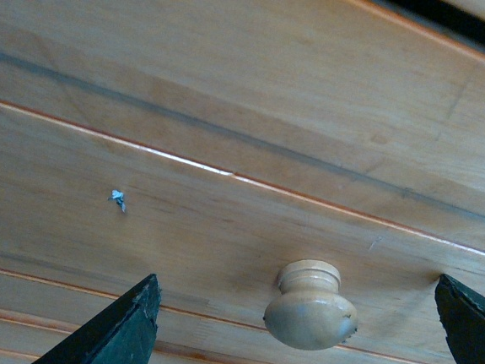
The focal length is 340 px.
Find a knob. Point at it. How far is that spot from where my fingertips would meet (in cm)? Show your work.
Where the fingertips would meet: at (291, 282), depth ~ 10.0 cm
Knob: at (310, 308), depth ~ 8.6 cm
Forward = object depth - fingertip depth = 8.6 - 10.0 = -1.4 cm
Right of the fingertips ~ 0.4 cm
Down from the fingertips ~ 0.4 cm
Distance = sqrt(forward**2 + right**2 + down**2) = sqrt((-1.4)**2 + 0.4**2 + 0.4**2) = 1.5 cm
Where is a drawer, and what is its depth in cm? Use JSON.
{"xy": [248, 143], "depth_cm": 7.1}
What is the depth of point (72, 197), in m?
0.085
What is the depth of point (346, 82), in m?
0.060
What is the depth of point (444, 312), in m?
0.096
